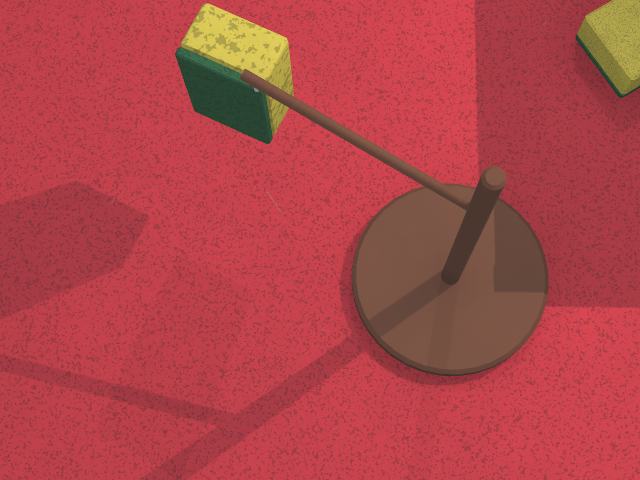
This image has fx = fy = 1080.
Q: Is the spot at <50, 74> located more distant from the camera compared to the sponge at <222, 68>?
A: yep
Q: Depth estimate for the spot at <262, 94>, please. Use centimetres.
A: Somewhere near 61.5 cm.
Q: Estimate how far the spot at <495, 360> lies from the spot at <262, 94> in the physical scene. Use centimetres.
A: It's about 26.5 cm.
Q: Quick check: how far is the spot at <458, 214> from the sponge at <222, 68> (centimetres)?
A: It comes to 24.1 cm.
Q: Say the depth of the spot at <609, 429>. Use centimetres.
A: I'd estimate 75.1 cm.
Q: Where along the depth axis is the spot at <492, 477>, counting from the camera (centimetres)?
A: Around 74.4 cm.
